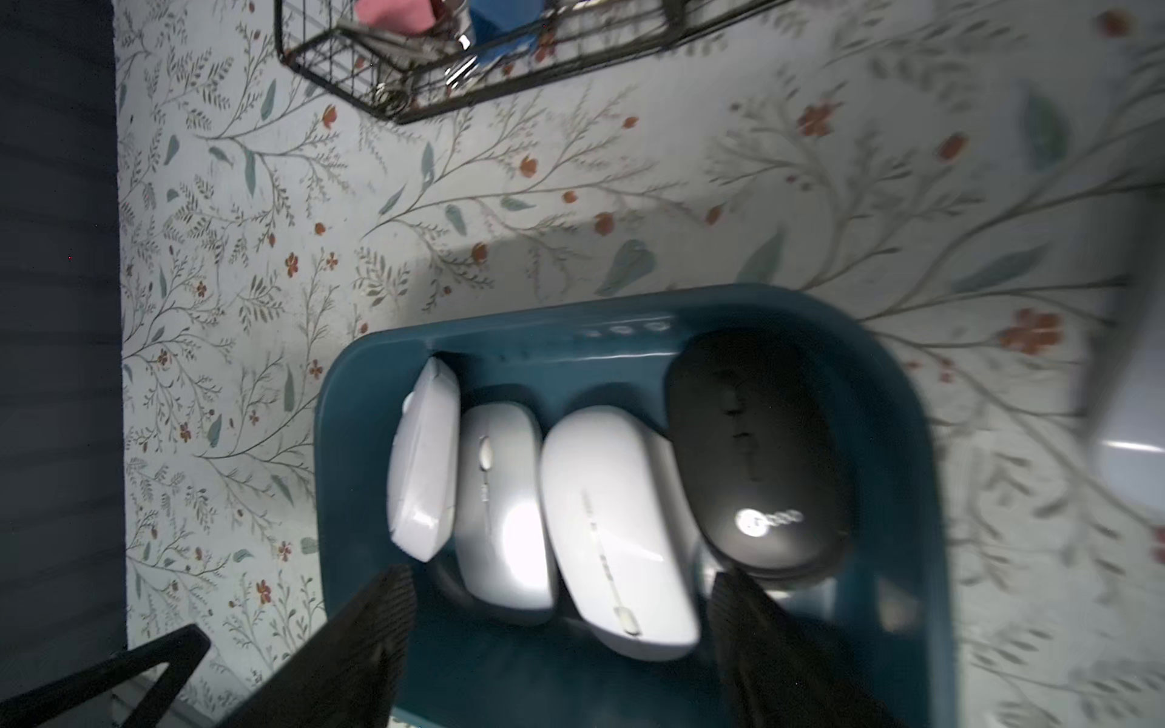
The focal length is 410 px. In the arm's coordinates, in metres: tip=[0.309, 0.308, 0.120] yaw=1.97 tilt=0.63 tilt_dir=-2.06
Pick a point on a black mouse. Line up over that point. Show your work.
Black mouse: at (755, 460)
Going straight down, the gripper lands at: (655, 485)
Offset right in the image ≈ 0.040 m
Offset up in the image ≈ 0.015 m
Image right, in the arm's axes = (cos(yaw), sin(yaw)) = (cos(1.97), sin(1.97)) = (-0.389, 0.921)
Image up, in the arm's axes = (-sin(yaw), cos(yaw)) = (-0.921, -0.389)
Move = offset right × image right + offset up × image up = 0.040 × (-0.389, 0.921) + 0.015 × (-0.921, -0.389) = (-0.029, 0.031) m
New position = tip + move = (0.309, 0.308) + (-0.029, 0.031) = (0.280, 0.339) m
Distance to move = √((-0.029)² + 0.031²) = 0.042 m
Lined up before moving (within 0.02 m)? 0.042 ≥ 0.02, so no
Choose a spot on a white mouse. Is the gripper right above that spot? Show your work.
White mouse: at (614, 530)
Going straight down, the gripper lands at: (655, 485)
Offset right in the image ≈ -0.016 m
Offset up in the image ≈ -0.018 m
Image right, in the arm's axes = (cos(yaw), sin(yaw)) = (cos(1.97), sin(1.97)) = (-0.389, 0.921)
Image up, in the arm's axes = (-sin(yaw), cos(yaw)) = (-0.921, -0.389)
Move = offset right × image right + offset up × image up = -0.016 × (-0.389, 0.921) + (-0.018) × (-0.921, -0.389) = (0.023, -0.008) m
New position = tip + move = (0.309, 0.308) + (0.023, -0.008) = (0.332, 0.300) m
Distance to move = √(0.023² + (-0.008)²) = 0.024 m
Lined up (within 0.02 m)? 0.024 ≥ 0.02, so no
